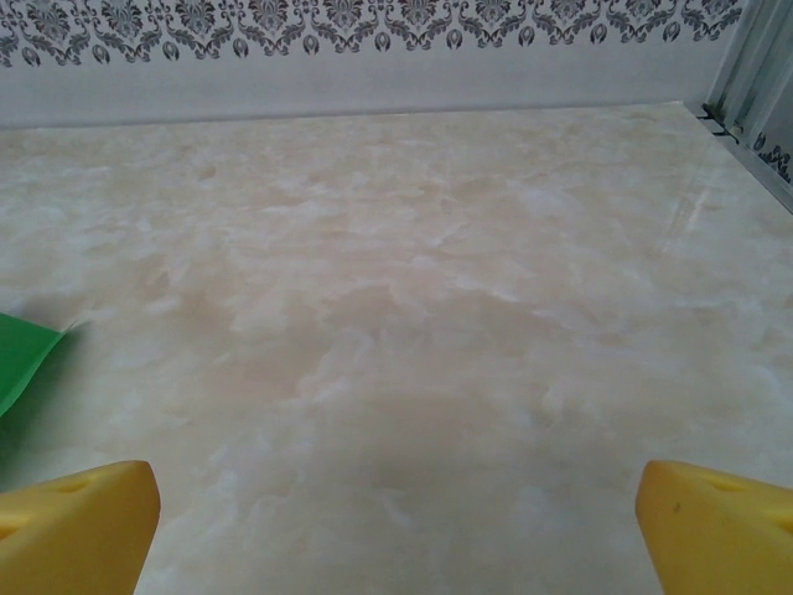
Q: Give me the side offset to the paper plane at pixel (25, 358), measured from the fingertips. No need to be exact. Write numbers in words.
A: Left: seventeen centimetres
Q: Tell me how much farther the gripper must advance to line up with the paper plane at pixel (25, 358). No need to be exact. Write numbers in words.
A: Twelve centimetres
